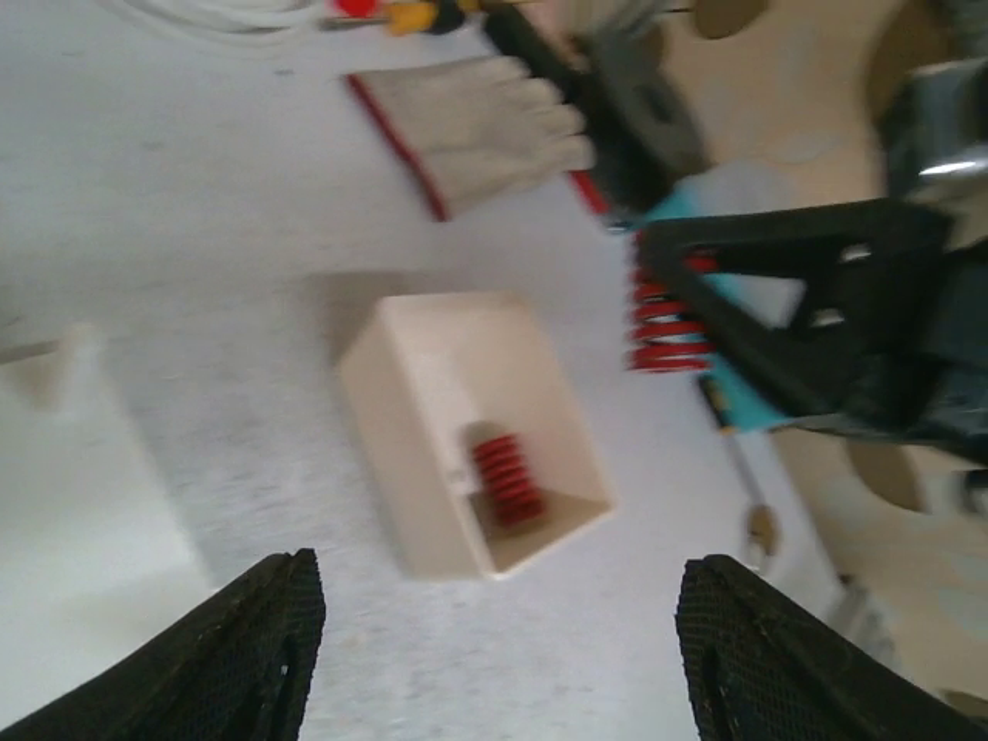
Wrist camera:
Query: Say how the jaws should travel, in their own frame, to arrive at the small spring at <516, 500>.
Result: 0.004m right, 0.149m down and 0.221m forward
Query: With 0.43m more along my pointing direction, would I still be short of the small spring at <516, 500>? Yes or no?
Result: no
